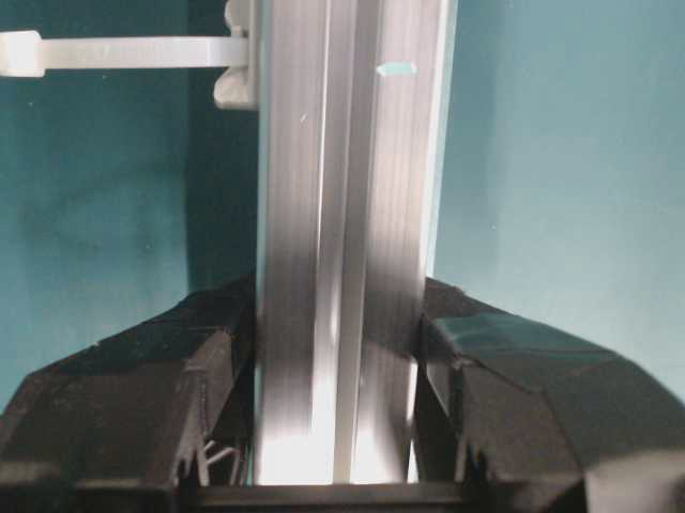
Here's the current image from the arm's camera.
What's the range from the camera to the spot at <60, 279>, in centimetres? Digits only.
17.1
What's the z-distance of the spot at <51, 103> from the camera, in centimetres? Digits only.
15.9
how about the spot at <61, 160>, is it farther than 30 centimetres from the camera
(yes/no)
no
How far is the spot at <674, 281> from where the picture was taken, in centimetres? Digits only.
18.0
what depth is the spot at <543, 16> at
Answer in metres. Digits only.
0.162
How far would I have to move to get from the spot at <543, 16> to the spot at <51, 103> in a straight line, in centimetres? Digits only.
11.8
